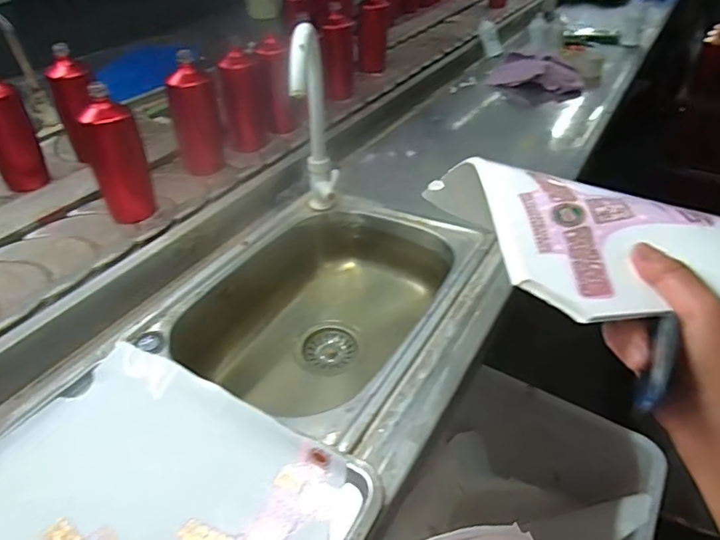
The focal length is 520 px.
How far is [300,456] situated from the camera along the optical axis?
0.497 metres

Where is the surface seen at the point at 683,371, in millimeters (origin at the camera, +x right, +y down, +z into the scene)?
(179, 56, 289)

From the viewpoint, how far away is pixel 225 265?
30.68 inches

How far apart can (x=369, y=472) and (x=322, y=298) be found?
1.478 ft

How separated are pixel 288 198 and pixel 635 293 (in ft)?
2.400

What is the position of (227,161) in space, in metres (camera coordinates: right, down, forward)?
(-0.255, -0.210, 1.010)

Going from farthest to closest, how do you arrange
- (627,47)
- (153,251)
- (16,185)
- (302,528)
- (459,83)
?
(627,47) > (459,83) > (16,185) > (153,251) > (302,528)

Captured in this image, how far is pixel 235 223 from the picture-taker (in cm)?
89.5

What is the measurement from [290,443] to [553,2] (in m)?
2.138

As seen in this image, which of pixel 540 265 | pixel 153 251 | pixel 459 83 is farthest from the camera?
pixel 459 83

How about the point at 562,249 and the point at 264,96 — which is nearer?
the point at 562,249

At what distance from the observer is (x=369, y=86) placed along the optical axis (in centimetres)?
135.1

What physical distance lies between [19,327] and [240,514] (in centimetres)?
39.5

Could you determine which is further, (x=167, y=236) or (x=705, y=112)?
(x=705, y=112)

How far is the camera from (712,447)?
284mm

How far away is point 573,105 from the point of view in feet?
4.401

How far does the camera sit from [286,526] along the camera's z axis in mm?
453

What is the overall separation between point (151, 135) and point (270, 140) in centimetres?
27.9

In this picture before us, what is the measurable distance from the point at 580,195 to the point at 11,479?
0.564 meters

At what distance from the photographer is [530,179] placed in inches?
15.71

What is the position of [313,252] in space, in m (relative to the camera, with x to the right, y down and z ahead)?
(-0.077, -0.029, 0.861)

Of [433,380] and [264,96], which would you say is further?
[264,96]

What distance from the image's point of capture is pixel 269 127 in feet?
3.659
